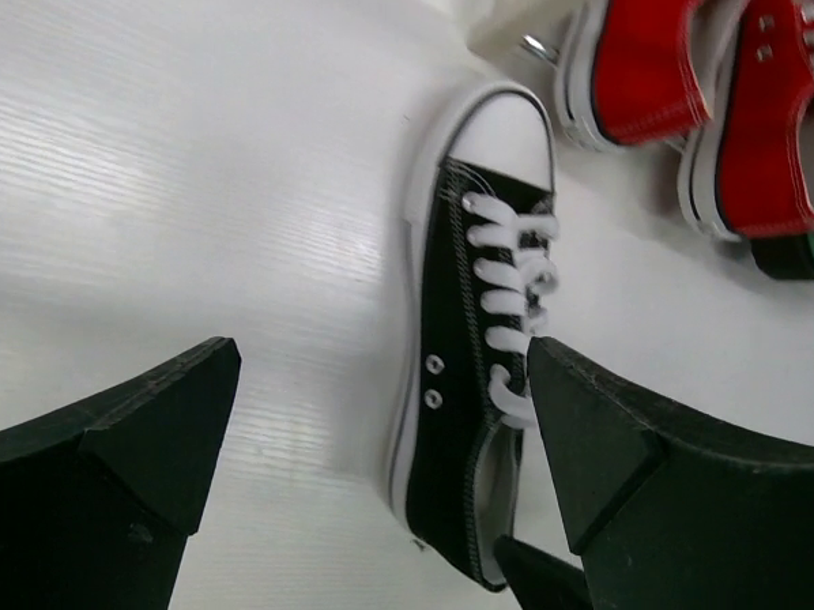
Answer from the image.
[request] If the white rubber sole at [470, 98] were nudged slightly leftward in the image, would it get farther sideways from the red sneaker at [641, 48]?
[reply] Yes.
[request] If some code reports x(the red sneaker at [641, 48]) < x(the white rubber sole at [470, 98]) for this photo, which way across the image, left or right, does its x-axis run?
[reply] Left.
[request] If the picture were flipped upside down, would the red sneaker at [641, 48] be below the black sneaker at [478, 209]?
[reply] Yes.
